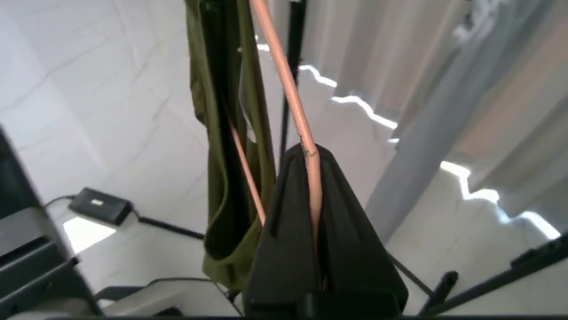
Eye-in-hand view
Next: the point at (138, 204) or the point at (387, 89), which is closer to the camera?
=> the point at (138, 204)
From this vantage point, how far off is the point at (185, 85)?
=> 1.64 meters
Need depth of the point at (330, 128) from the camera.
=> 1.51 meters
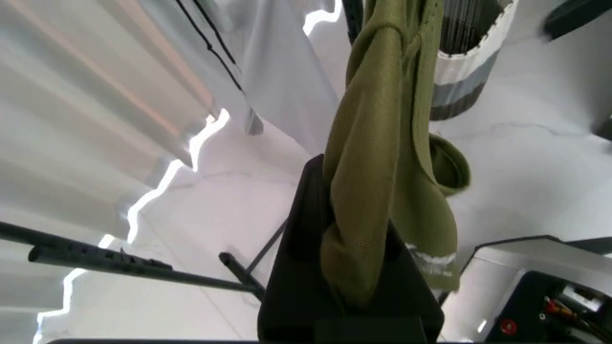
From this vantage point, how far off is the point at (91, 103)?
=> 1.02 meters
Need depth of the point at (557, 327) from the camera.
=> 0.68 meters
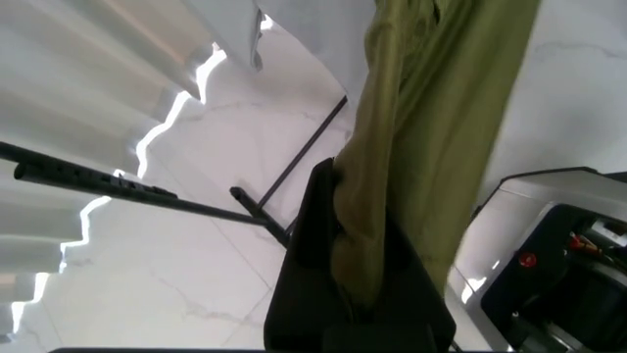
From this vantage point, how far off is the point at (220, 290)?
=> 1.10 meters
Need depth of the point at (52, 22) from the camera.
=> 0.89 meters
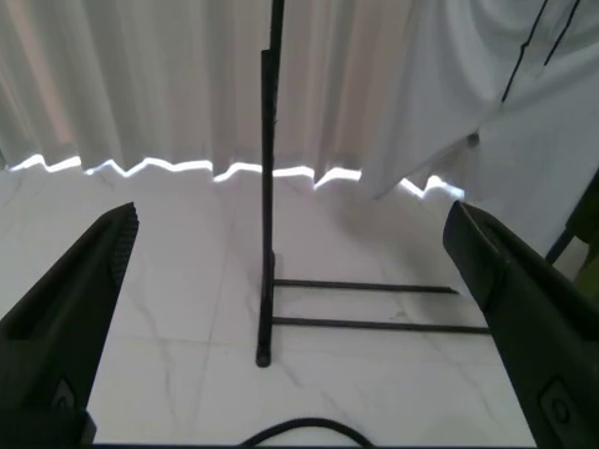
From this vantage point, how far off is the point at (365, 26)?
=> 1.36 meters
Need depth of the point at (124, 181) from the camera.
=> 1.63 meters
